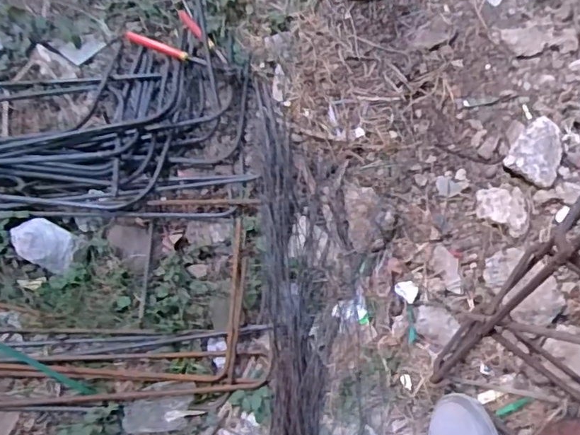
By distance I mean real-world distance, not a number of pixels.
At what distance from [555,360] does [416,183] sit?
0.35 m

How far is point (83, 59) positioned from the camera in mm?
1071

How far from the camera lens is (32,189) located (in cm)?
93.9

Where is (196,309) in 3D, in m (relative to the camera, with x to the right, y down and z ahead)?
(-0.148, 0.147, 0.860)

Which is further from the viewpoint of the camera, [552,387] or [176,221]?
[176,221]

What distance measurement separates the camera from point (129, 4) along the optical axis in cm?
112.6

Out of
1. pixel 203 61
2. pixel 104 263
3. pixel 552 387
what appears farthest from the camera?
pixel 203 61

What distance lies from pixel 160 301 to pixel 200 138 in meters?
0.30

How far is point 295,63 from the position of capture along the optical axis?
1.03m

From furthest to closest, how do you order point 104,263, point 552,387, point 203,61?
point 203,61, point 104,263, point 552,387

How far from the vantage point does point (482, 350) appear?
810 millimetres

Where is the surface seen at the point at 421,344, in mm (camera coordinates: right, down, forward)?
(199, 193, 797)

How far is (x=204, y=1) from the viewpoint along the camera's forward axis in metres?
1.10

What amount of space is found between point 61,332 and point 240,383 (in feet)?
0.97

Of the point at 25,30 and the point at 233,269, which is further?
the point at 25,30

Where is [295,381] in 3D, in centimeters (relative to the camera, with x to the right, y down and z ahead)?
(0.8, 24.0, 77.4)

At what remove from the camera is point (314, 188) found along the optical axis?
911 millimetres

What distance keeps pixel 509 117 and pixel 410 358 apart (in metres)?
0.46

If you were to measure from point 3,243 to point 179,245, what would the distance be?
0.900 feet

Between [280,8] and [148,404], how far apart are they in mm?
770

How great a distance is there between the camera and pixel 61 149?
3.144 ft

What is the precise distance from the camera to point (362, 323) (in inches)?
32.26

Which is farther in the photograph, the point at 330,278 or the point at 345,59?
the point at 345,59
